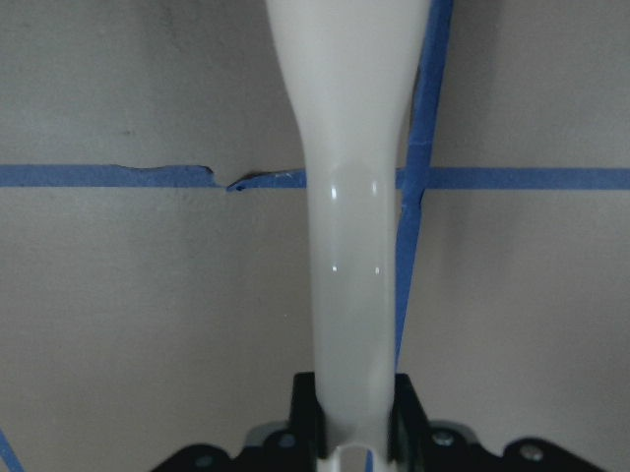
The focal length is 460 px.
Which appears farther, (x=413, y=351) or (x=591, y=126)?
(x=413, y=351)

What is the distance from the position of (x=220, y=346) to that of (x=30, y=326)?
9.7 centimetres

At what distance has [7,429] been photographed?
0.279 meters

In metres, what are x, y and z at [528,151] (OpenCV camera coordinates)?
(0.086, -0.035, 0.184)

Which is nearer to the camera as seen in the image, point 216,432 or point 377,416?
point 377,416

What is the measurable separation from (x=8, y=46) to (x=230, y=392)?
19.7 cm

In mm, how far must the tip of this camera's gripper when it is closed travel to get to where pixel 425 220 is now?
85

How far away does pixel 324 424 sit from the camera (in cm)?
13.2

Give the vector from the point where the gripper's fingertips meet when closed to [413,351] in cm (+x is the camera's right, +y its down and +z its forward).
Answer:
(4.0, 0.4, 8.5)

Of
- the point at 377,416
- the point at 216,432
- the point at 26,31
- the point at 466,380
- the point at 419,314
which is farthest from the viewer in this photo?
the point at 216,432

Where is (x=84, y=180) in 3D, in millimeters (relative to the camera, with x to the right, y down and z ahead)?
(-96, -24, 190)

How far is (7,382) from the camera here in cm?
25.6

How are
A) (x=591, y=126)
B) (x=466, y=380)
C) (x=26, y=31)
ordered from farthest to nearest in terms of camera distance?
(x=466, y=380) > (x=591, y=126) > (x=26, y=31)

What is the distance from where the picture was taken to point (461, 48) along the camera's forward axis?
16.3 cm

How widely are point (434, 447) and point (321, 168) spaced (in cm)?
7.4

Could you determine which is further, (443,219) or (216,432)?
(216,432)

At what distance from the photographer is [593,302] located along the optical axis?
0.748ft

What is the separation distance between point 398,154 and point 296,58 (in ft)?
0.275

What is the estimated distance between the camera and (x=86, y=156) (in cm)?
18.4

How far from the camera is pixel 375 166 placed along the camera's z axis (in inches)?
4.51

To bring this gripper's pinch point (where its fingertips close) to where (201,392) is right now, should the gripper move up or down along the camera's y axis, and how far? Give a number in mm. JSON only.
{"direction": "down", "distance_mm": 32}

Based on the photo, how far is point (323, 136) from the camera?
0.113m

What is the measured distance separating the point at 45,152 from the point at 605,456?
37.0 cm

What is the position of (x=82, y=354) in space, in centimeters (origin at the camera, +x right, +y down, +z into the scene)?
(-12.5, 6.3, 24.5)

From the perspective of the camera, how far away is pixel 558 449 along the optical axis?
0.345 ft

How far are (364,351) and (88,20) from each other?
0.472ft

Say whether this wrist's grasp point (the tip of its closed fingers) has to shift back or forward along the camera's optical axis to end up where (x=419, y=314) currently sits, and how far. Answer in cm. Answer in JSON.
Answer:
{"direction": "forward", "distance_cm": 7.1}
